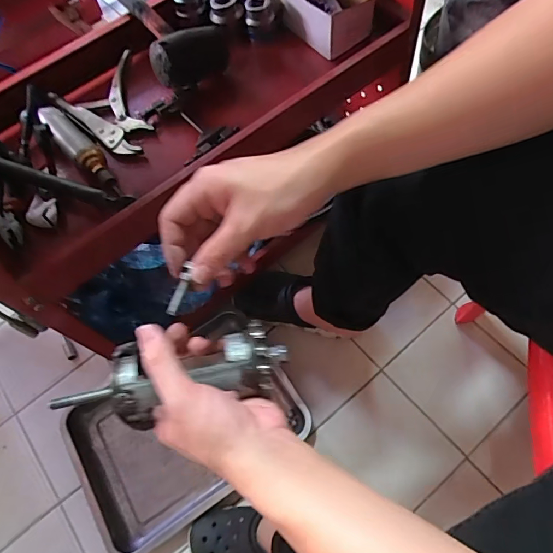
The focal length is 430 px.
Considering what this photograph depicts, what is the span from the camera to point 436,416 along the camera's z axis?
76.1 cm

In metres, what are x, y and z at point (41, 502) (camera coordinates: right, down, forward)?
(-0.401, 0.386, 0.733)

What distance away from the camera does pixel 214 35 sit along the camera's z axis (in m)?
0.625

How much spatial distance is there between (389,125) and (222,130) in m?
0.360

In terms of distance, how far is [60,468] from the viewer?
760 mm

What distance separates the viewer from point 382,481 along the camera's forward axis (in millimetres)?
715

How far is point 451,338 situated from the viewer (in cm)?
80.3

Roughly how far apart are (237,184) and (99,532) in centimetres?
67.7

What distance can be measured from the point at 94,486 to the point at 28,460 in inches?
5.69

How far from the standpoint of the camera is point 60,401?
0.305 metres

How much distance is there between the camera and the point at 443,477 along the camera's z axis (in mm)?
711

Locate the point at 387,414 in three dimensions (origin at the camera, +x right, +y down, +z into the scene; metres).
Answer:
(0.200, 0.248, 0.770)

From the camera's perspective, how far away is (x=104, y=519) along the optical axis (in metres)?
0.699

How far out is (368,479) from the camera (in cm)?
71.6

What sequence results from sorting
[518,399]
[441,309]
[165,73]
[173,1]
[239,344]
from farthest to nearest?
[441,309], [518,399], [173,1], [165,73], [239,344]

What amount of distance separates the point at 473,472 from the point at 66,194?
29.57 inches

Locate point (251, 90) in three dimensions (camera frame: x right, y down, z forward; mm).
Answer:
(-40, -299, 693)

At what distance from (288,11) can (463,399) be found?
70.5cm

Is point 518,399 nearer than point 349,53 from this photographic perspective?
No

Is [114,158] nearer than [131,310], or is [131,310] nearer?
[114,158]

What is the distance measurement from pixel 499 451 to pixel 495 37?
0.670 meters

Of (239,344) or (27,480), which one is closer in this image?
(239,344)

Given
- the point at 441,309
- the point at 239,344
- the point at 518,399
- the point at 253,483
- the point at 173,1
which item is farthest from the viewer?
the point at 441,309
